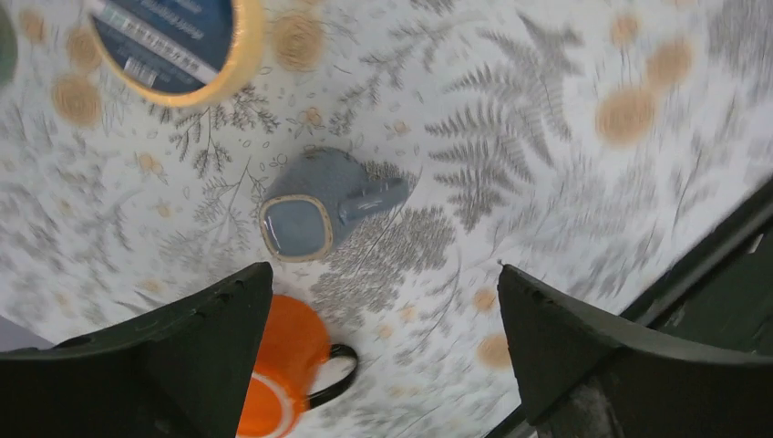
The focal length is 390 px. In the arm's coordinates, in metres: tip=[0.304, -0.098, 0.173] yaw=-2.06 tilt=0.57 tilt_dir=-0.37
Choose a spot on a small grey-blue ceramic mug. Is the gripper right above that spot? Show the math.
Small grey-blue ceramic mug: pixel (323, 195)
Spot straight below the gripper: (399, 196)
Gap right in the picture ≈ -0.043 m
Gap up in the picture ≈ 0.010 m
Picture right, in the arm's axes = (cos(yaw), sin(yaw)) = (cos(-2.06), sin(-2.06)) = (-0.470, -0.883)
Picture up, in the arm's axes = (-sin(yaw), cos(yaw)) = (0.883, -0.470)
Move = gap right × picture right + gap up × picture up = -0.043 × (-0.470, -0.883) + 0.010 × (0.883, -0.470) = (0.029, 0.033) m
Target = tip + move = (0.304, -0.098) + (0.029, 0.033) = (0.333, -0.065) m
Length of the move = √(0.029² + 0.033²) = 0.044 m
Lined up (within 0.02 m)? 0.044 ≥ 0.02, so no
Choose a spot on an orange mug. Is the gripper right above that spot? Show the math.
Orange mug: pixel (296, 349)
Spot straight below the gripper: (399, 196)
Gap right in the picture ≈ -0.080 m
Gap up in the picture ≈ -0.123 m
Picture right, in the arm's axes = (cos(yaw), sin(yaw)) = (cos(-2.06), sin(-2.06)) = (-0.470, -0.883)
Picture up, in the arm's axes = (-sin(yaw), cos(yaw)) = (0.883, -0.470)
Move = gap right × picture right + gap up × picture up = -0.080 × (-0.470, -0.883) + (-0.123) × (0.883, -0.470) = (-0.071, 0.128) m
Target = tip + move = (0.304, -0.098) + (-0.071, 0.128) = (0.233, 0.030) m
Length of the move = √((-0.071)² + 0.128²) = 0.146 m
Lined up (within 0.02 m)? 0.146 ≥ 0.02, so no
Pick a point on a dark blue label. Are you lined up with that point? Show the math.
Dark blue label: pixel (168, 36)
Spot straight below the gripper: (399, 196)
Gap right in the picture ≈ -0.147 m
Gap up in the picture ≈ 0.102 m
Picture right, in the arm's axes = (cos(yaw), sin(yaw)) = (cos(-2.06), sin(-2.06)) = (-0.470, -0.883)
Picture up, in the arm's axes = (-sin(yaw), cos(yaw)) = (0.883, -0.470)
Move = gap right × picture right + gap up × picture up = -0.147 × (-0.470, -0.883) + 0.102 × (0.883, -0.470) = (0.159, 0.082) m
Target = tip + move = (0.304, -0.098) + (0.159, 0.082) = (0.463, -0.016) m
Length of the move = √(0.159² + 0.082²) = 0.179 m
Lined up (within 0.02 m)? 0.179 ≥ 0.02, so no
